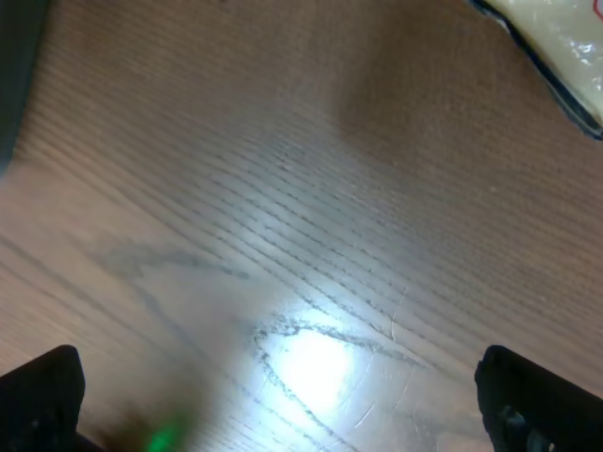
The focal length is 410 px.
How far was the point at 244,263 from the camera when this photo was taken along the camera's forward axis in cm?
23.3

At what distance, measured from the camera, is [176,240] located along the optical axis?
0.779 feet

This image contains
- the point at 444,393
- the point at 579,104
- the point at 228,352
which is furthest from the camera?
the point at 228,352

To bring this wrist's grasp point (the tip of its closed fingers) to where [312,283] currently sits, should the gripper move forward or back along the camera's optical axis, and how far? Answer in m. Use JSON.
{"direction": "forward", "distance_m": 0.133}

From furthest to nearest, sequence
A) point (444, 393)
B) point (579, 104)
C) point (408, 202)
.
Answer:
point (444, 393) → point (408, 202) → point (579, 104)

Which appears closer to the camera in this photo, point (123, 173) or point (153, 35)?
point (153, 35)

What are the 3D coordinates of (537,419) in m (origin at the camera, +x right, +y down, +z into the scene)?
(0.041, 0.034, 0.073)

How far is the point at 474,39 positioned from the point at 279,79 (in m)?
0.088

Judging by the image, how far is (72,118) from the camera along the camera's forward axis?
8.96 inches

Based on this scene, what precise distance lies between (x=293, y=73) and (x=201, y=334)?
16.4 cm

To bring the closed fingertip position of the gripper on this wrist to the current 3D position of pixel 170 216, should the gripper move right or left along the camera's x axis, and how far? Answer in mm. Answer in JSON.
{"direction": "left", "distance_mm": 70}

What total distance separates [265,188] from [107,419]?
0.222m

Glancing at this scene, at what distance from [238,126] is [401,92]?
0.082 metres

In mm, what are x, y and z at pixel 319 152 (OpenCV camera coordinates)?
(9, -37, 206)

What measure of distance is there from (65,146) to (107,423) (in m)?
0.206

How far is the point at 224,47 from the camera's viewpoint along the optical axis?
20.0cm

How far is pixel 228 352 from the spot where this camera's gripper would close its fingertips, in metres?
0.169

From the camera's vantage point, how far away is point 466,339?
0.219 metres

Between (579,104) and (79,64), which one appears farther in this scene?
(79,64)

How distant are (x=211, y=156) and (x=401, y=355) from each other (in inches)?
5.96

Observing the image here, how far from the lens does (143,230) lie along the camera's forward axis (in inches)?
9.45

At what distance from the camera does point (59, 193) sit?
0.803ft

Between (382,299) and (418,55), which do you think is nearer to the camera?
(418,55)

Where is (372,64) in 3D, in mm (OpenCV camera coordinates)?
(32, -74, 189)

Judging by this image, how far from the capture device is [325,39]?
19.0 centimetres

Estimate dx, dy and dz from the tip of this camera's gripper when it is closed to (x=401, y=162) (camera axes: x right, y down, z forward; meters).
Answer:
(0.055, -0.064, 0.105)

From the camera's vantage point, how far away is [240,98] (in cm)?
20.6
